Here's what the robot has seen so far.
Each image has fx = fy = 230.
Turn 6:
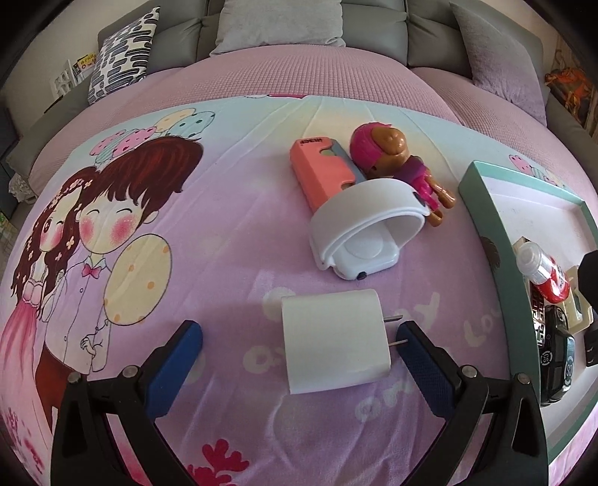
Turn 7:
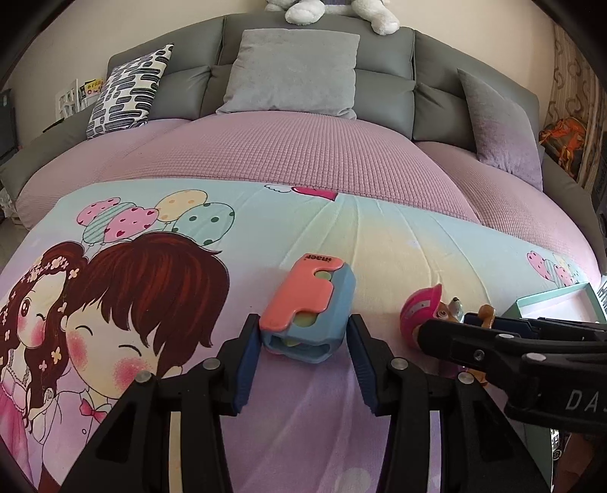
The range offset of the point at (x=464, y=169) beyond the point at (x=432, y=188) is 14.1 centimeters.
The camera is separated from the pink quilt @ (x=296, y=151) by 33.7 centimeters.
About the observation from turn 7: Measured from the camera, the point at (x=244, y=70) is 49.7 centimeters away.
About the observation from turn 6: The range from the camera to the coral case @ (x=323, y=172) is 13.1 centimeters.
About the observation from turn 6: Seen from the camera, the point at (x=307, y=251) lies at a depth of 12.7 centimeters.
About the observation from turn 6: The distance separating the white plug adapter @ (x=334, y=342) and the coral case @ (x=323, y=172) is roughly 9.6 centimeters.
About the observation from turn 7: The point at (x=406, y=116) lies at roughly 64.3 centimeters from the camera.
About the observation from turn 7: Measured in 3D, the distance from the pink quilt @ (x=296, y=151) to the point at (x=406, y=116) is 59.2 centimeters.
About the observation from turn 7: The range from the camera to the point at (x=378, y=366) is 7.7 centimeters.
